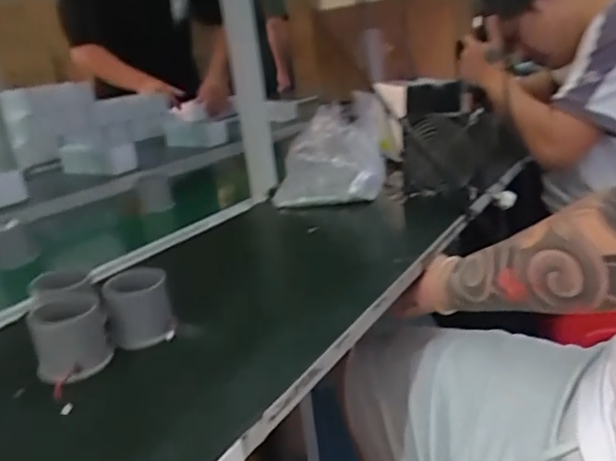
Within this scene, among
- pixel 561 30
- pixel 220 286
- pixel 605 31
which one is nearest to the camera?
pixel 220 286

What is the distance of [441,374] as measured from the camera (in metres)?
0.57

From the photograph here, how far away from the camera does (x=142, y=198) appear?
886mm

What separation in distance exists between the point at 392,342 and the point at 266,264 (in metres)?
0.21

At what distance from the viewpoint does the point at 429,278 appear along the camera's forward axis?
604mm

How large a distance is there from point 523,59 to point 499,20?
0.382 ft

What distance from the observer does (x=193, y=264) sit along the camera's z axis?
0.72 meters

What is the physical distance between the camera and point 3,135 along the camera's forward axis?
1264 mm

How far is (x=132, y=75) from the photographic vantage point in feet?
5.68

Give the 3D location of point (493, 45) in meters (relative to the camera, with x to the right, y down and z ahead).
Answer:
(0.375, -0.374, 1.056)

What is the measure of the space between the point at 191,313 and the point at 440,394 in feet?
1.16

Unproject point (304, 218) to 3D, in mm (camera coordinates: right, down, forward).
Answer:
(-5, -17, 791)

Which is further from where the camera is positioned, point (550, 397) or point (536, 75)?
point (536, 75)

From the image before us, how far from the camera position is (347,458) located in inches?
37.43

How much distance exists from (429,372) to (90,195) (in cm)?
73.1

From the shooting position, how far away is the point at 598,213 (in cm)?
40.7

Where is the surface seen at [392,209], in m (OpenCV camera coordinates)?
(0.127, -0.031, 0.798)

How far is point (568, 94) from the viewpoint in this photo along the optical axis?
91.4 cm

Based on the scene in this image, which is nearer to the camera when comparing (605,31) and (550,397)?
(550,397)

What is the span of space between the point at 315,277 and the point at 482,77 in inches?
23.01

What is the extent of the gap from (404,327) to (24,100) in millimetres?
1012

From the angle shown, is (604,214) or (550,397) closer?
(604,214)

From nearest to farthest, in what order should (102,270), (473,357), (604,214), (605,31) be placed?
1. (604,214)
2. (473,357)
3. (102,270)
4. (605,31)
